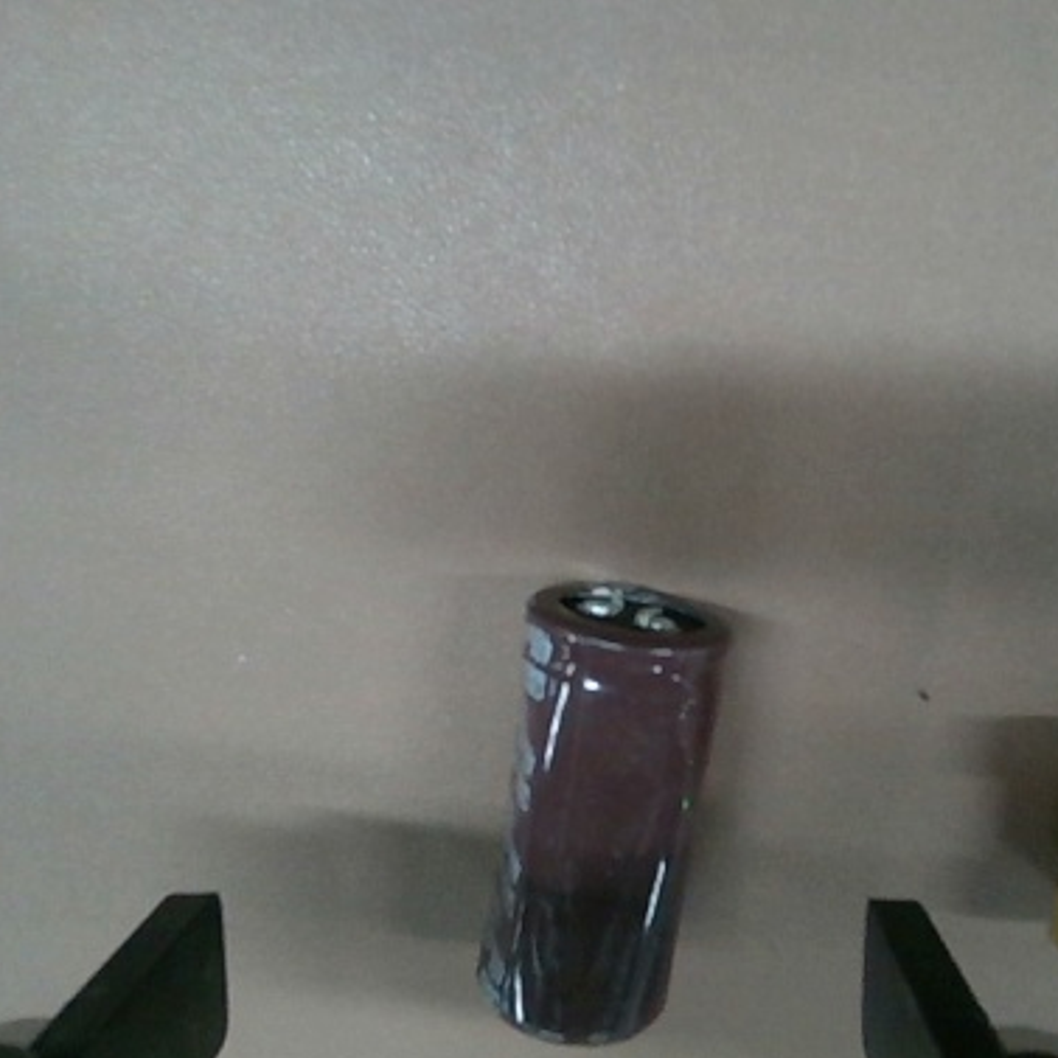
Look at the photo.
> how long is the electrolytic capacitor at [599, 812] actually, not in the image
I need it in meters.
about 0.067 m
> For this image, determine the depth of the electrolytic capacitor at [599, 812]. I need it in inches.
about 6.0 in
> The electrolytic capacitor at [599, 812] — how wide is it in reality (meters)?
about 0.027 m
